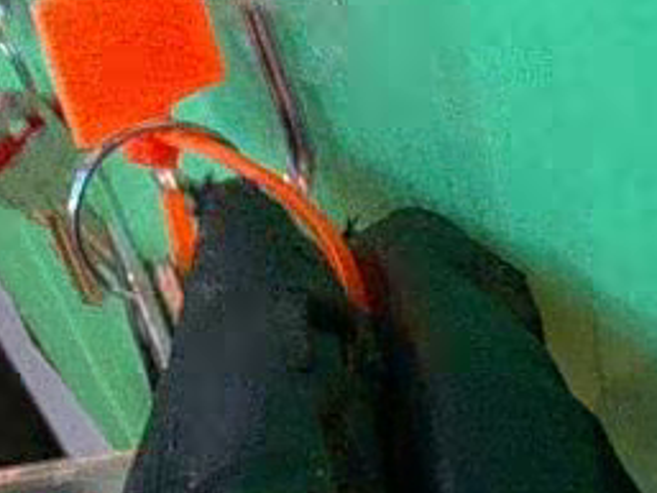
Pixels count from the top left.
Prompt: Does the orange tag @ (129,34) fall at a range of less than 2.3in from the camera?
Response: no

Prompt: Distance of the spot at pixel (285,146) from the lens?
Response: Roughly 4.6in.

Prompt: Which is the closer of the two, the spot at pixel (594,364) or the spot at pixel (653,100)?
Response: The spot at pixel (653,100) is in front.

Prompt: Hey, which is nearer the camera, the spot at pixel (576,353) or the spot at pixel (571,407)?
Response: The spot at pixel (571,407) sits closer.

Prompt: the depth at the spot at pixel (282,254)?
Response: I'd say 3.3in.

Prompt: How far does the spot at pixel (617,220) lie from the point of view of this shot?
Response: Roughly 3.1in from the viewpoint.

